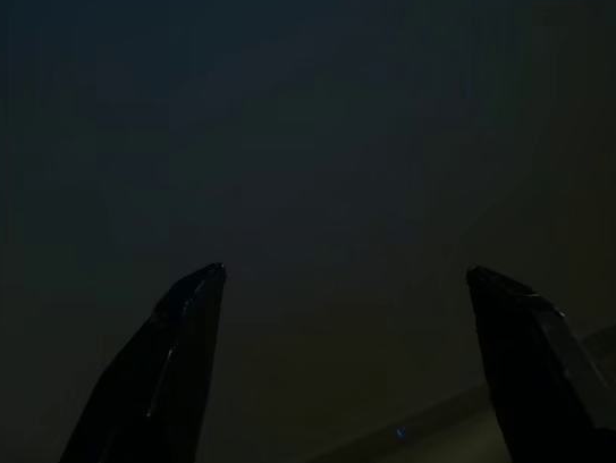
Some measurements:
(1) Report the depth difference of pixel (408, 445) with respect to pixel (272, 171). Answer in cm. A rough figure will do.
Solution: About 42 centimetres further away.
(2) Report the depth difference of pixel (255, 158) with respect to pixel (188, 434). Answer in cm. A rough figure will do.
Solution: About 32 centimetres further away.
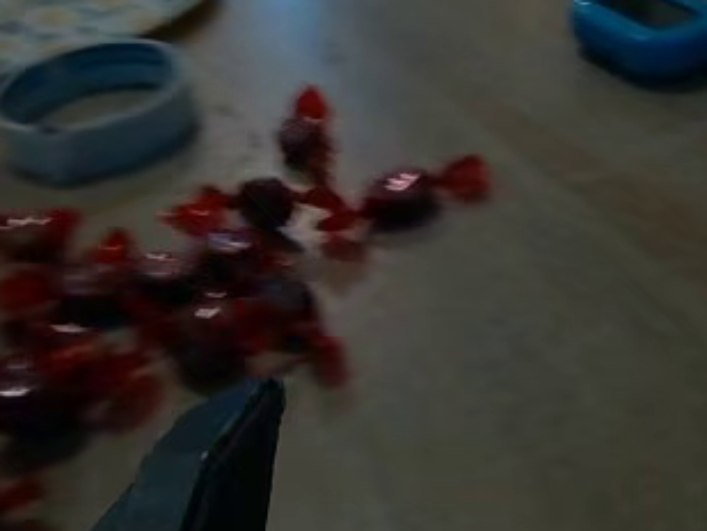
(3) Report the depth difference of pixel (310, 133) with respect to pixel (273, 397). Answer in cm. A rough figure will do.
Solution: About 23 centimetres further away.
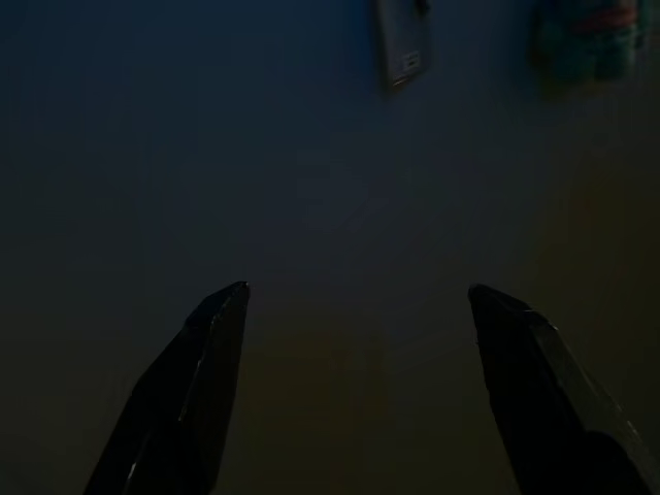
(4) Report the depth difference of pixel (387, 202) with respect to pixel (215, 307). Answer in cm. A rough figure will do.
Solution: About 29 centimetres further away.
